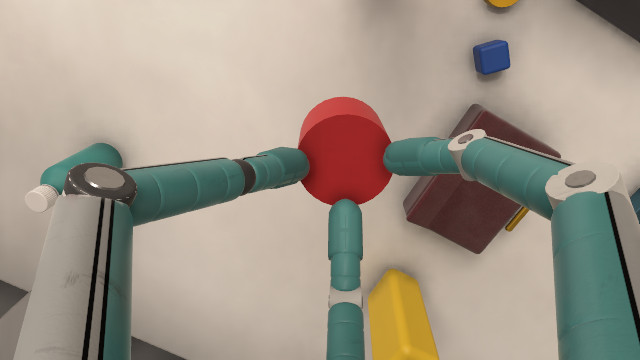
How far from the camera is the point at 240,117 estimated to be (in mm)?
573

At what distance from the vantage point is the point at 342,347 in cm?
14.4

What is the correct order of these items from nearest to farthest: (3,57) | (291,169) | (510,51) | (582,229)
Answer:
(582,229) → (291,169) → (510,51) → (3,57)

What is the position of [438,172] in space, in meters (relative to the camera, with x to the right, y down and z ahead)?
(0.044, -0.003, 0.147)

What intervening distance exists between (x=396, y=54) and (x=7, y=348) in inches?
25.22

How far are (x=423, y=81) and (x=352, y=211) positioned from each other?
0.413 meters

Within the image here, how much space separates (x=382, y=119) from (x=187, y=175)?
1.567ft

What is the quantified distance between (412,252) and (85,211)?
1.995 feet

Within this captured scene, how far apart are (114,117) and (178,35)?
0.158m

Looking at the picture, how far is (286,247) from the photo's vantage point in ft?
2.142

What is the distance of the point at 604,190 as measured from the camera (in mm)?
79

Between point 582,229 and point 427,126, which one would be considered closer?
point 582,229

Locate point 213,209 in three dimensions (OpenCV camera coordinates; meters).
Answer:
(-0.169, 0.047, 0.633)

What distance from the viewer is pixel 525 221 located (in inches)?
24.08

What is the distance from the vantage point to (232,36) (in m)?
0.531

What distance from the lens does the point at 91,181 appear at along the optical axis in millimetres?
86

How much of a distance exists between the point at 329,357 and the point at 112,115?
0.557 metres

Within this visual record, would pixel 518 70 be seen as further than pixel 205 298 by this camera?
No

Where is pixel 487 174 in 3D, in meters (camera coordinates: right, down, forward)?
(0.048, -0.002, 0.115)

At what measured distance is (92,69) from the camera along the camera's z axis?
55.8 centimetres

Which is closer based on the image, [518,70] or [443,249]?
[518,70]

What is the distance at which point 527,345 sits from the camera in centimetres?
70.4

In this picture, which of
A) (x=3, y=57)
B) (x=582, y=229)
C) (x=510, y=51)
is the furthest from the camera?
(x=3, y=57)
